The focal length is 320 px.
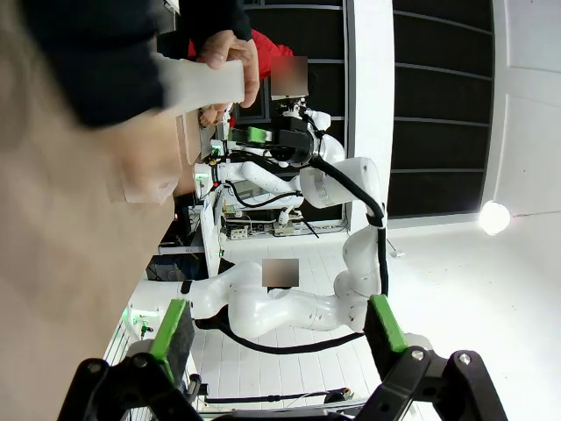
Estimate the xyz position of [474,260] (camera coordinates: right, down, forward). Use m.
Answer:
(2.789, 0.626, 3.903)

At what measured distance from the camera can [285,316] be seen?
815 millimetres

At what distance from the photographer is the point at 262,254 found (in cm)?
470.1

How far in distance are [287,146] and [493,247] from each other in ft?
15.80

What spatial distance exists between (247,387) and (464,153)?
4742 millimetres

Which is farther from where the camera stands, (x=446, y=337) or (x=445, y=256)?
(x=445, y=256)

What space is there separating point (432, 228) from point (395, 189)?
914 millimetres

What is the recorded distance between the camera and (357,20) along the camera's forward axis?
367.8 centimetres

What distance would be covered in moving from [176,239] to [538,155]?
4.68m

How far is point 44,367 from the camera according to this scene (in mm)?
259

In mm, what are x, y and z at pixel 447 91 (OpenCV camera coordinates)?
(2609, -1926, 4176)

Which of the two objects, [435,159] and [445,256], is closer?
[445,256]

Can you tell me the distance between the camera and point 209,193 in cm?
202.2

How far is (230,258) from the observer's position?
15.228ft

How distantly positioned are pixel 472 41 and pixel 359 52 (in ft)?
6.52

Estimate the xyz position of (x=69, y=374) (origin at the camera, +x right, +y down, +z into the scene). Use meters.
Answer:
(-0.267, 0.202, 0.307)

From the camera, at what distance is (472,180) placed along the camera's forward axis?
4.86 meters

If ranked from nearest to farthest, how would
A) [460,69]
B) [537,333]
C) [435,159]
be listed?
[537,333] → [460,69] → [435,159]

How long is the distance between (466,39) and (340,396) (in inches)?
201.26

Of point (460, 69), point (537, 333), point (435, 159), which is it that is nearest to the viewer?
point (537, 333)

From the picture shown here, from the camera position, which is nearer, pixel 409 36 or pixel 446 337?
pixel 446 337

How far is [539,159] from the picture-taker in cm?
331.9

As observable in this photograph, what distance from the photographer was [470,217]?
5016mm
